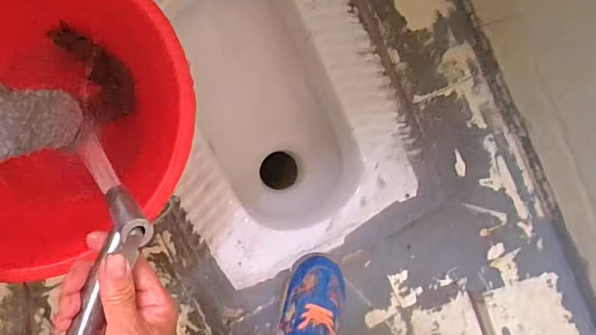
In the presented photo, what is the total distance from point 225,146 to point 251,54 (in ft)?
0.56

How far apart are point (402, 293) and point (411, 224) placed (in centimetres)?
11.2

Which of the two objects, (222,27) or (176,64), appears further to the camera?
(222,27)

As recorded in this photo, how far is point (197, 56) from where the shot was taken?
767mm

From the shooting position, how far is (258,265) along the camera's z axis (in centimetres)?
74.0

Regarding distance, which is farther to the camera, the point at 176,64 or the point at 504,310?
the point at 504,310

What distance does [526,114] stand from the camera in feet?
2.55

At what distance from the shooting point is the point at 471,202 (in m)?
0.82

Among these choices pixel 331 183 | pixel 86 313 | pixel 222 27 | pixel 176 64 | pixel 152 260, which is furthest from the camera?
pixel 331 183

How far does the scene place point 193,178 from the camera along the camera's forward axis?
71.0cm

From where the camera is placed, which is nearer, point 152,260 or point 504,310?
point 152,260

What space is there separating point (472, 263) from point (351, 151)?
276 millimetres

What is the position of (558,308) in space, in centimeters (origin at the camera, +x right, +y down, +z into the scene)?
(43.4, 23.6, 85.6)

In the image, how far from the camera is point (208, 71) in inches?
31.03

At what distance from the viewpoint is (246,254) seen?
0.74 metres

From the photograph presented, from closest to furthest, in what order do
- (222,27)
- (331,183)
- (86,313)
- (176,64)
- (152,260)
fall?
(86,313), (176,64), (152,260), (222,27), (331,183)

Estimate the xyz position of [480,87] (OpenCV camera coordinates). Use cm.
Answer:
(29.6, -13.3, 80.4)

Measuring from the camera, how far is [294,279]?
2.379 ft

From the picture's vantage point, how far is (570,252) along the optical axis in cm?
83.9

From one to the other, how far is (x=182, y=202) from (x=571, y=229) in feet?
2.06

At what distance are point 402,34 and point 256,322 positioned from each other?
20.43 inches

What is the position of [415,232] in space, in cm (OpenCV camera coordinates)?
(19.0, 10.6, 80.4)

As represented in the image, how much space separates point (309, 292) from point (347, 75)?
345 millimetres
